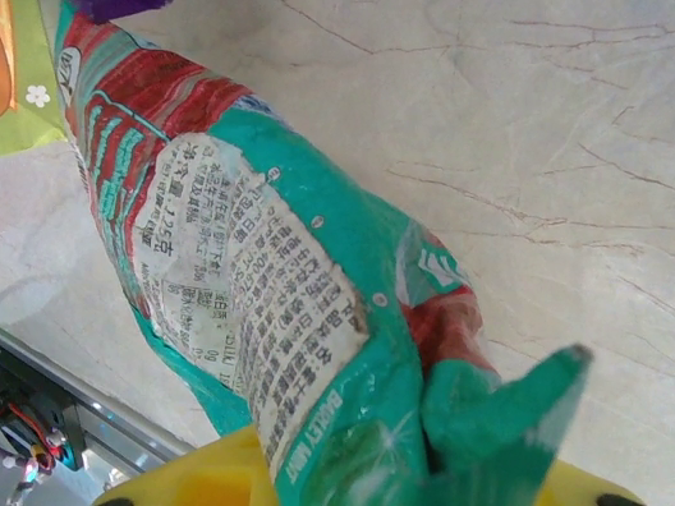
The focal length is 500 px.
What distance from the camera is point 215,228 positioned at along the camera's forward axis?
80mm

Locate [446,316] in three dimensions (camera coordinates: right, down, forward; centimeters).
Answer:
(1.4, 0.8, 6.5)

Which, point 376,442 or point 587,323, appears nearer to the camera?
point 376,442

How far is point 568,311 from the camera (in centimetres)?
12.8

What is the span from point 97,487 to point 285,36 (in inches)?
14.41

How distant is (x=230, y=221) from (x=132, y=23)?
0.131m

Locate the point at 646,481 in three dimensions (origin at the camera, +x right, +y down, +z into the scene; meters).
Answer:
(0.085, 0.063, 0.134)

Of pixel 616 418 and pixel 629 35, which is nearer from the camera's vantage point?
pixel 629 35

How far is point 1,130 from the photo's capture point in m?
0.188

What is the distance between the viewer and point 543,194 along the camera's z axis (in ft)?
0.393

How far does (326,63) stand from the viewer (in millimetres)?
138

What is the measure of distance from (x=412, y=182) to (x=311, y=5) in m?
0.054

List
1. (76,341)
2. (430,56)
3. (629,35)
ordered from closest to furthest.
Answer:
(629,35), (430,56), (76,341)

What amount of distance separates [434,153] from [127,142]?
0.246 ft

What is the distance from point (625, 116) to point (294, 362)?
90 millimetres

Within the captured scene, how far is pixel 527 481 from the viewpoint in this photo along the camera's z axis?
51 mm

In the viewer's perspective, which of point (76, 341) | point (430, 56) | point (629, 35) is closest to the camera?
point (629, 35)

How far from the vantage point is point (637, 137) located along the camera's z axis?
0.105 meters

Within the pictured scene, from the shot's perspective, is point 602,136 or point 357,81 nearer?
point 602,136

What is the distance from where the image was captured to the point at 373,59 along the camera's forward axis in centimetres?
13.0

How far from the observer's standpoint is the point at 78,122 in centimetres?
10.4

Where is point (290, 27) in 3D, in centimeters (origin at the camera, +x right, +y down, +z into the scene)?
(-1.3, -6.3, 14.0)

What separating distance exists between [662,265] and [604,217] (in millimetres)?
17
